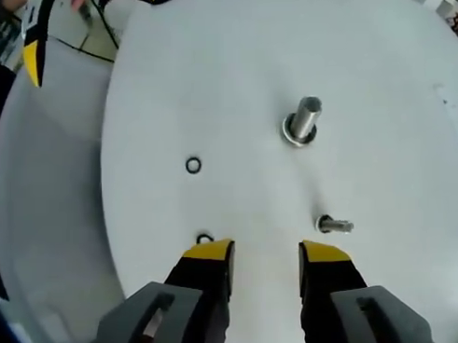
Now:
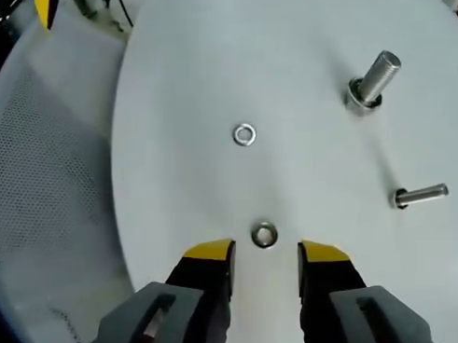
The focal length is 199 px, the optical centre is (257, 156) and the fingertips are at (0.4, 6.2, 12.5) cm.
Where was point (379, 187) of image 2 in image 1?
[305, 213]
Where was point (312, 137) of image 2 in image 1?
[247, 168]
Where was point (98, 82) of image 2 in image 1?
[88, 108]
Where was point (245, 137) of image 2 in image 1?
[195, 167]
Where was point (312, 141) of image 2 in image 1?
[246, 171]
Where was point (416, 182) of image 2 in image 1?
[342, 210]
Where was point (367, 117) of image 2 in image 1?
[301, 150]
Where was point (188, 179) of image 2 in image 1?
[154, 198]
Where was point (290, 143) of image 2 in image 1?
[228, 173]
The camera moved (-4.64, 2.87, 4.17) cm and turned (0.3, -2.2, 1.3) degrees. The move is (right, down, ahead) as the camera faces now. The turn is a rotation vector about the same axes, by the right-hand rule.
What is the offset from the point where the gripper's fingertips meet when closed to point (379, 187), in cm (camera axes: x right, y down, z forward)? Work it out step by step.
Same point in image 1: (305, 213)
Lens distortion: too large to triangulate
Depth ~ 14.1 cm
Right of the camera ~ 10.0 cm
Down from the camera ~ 2.6 cm
Offset = (right, down, depth) - fingertips = (10.0, 2.6, 14.1) - (0.4, 6.2, 12.5) = (9.6, -3.6, 1.6) cm
Between the fingers? no
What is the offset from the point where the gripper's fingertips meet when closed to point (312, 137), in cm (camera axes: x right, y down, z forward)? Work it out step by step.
Same point in image 1: (247, 168)
Lens distortion: small
Without the rotation = (247, 168) rotated by (-0.3, 2.2, -1.3) degrees = (255, 169)
Parallax in x = 255 - 312 = -57 px
Pixels from centre = 255 - 257 = -2 px
Depth = (focal length * move right - pixels from centre * move ahead) / parallax = (199 * (-4.64) - (-2) * 4.17) / (-57) = (-923.36 - (-8.34)) / (-57) = -915.02 / (-57) = 16.1 cm
Right of the camera = (x - centre x) * depth / focal length = (312 - 257) * 16.1 / 199 = 4.4 cm
Down from the camera = (y - centre y) * depth / focal length = (137 - 156) * 16.1 / 199 = -1.5 cm
Offset = (right, down, depth) - fingertips = (4.4, -1.5, 16.1) - (0.4, 6.2, 12.5) = (4.0, -7.7, 3.6) cm
Between the fingers? no
